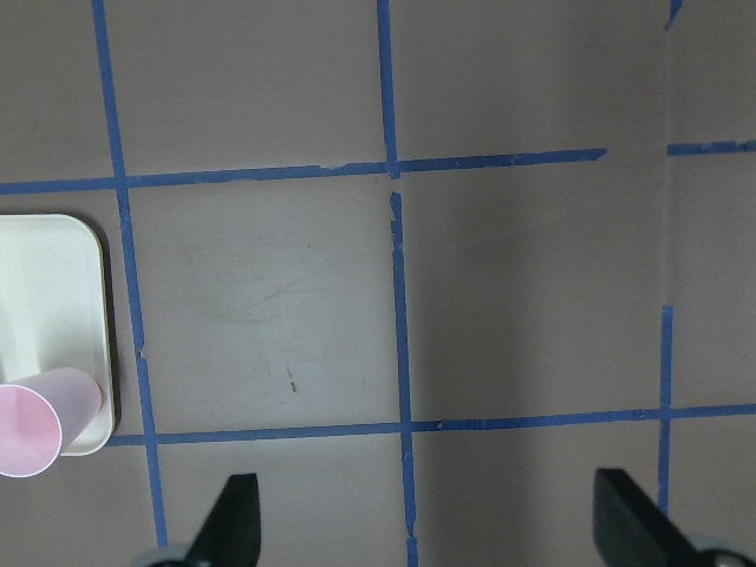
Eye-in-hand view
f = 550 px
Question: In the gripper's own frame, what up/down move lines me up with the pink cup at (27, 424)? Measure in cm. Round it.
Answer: Down by 9 cm.

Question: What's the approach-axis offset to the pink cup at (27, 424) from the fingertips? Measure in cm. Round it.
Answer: 29 cm.

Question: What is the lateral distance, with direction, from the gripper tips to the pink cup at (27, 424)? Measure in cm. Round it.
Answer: Left by 32 cm.

